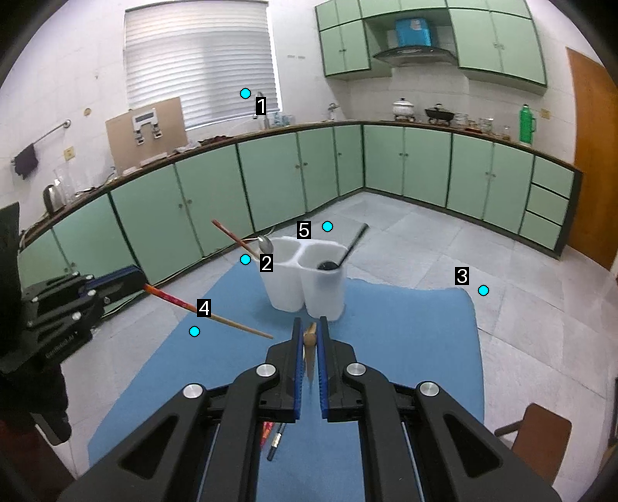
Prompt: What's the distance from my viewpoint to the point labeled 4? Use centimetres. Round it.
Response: 42 cm

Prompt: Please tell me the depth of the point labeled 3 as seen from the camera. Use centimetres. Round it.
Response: 107 cm

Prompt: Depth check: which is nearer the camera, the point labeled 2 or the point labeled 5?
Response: The point labeled 2

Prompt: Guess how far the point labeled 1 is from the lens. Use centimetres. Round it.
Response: 171 cm

